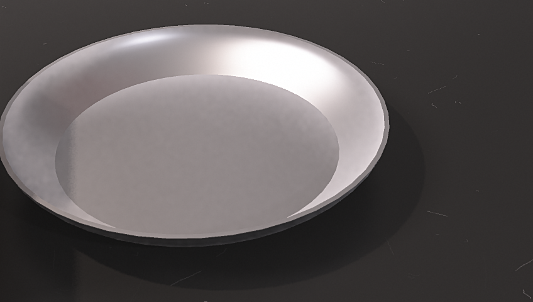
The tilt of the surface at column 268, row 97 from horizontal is 0°.
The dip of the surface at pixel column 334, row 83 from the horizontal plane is 45°.
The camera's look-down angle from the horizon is 36°.
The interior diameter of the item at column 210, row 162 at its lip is 9 inches.
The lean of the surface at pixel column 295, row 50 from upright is 33°.
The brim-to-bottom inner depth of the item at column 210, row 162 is 1 inch.
